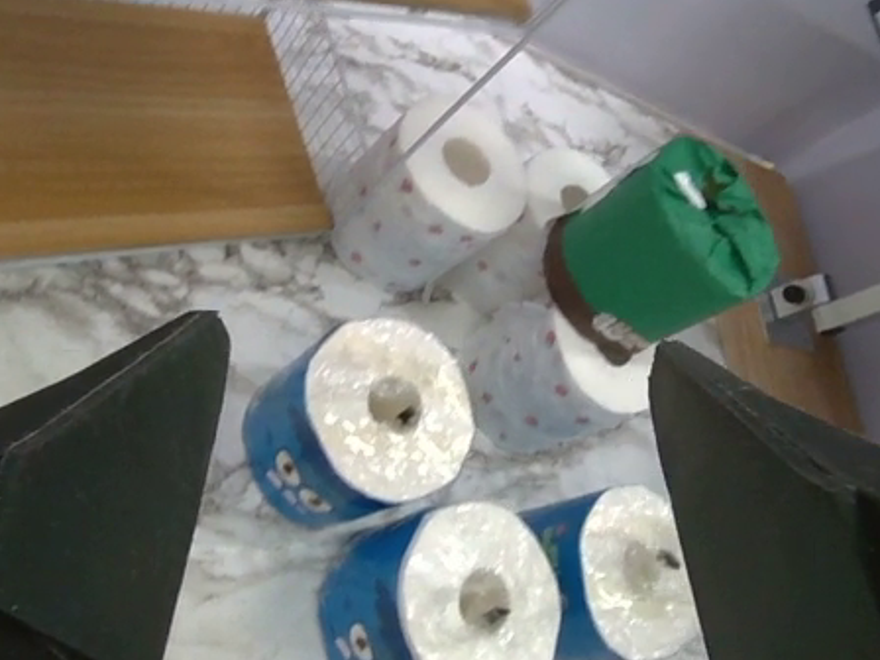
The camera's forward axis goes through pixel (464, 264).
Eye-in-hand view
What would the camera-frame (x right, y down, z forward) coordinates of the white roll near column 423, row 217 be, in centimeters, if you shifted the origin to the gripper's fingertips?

(-2.2, -5.1, 37.3)

